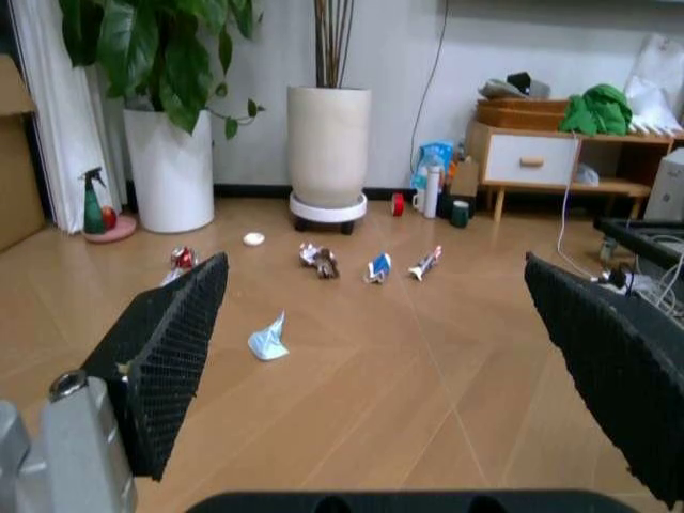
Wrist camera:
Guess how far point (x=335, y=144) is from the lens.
about 155.1 centimetres
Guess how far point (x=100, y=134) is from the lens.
about 157.7 centimetres
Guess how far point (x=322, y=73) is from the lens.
about 160.6 centimetres
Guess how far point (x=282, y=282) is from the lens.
about 131.3 centimetres
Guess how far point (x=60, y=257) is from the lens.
about 138.7 centimetres
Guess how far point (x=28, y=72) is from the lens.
about 142.3 centimetres
